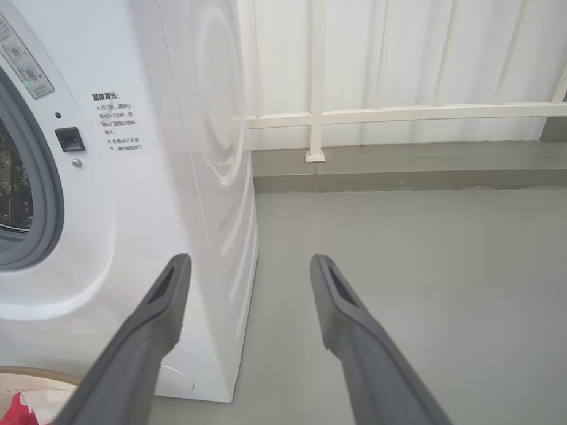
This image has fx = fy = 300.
[request] Need the camera-distance difference: pixel [181, 354] minus pixel [13, 114].
[reply] 156 mm
[request] Pixel [503, 403] vs pixel [161, 132]: how much deeper into the scene is the first?
[reply] 274 mm
[request] Compute the depth of pixel [504, 343] in camera coordinates.
[reply] 631 mm
